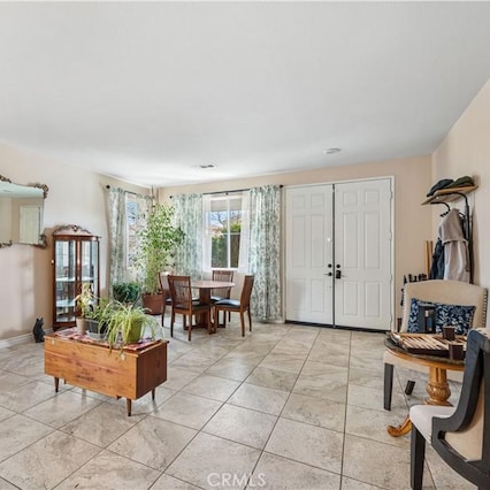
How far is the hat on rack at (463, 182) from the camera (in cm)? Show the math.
Endpoints: (448, 186), (475, 183)
Real size ≈ 23.6 cm
Apparent size = √((475 - 448)² + (186 - 183)²) = 27 px
Focal length ≈ 310 px
Distance from the camera = focal length · real size / apparent size = 310 · 23.6 / 27 = 271.0 cm
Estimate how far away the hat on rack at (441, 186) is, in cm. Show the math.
Endpoints: (426, 195), (453, 180)
Real size ≈ 30.9 cm
Apparent size = √((453 - 426)² + (195 - 180)²) = 31 px
Distance from the camera = focal length · real size / apparent size = 310 · 30.9 / 31 = 309.0 cm
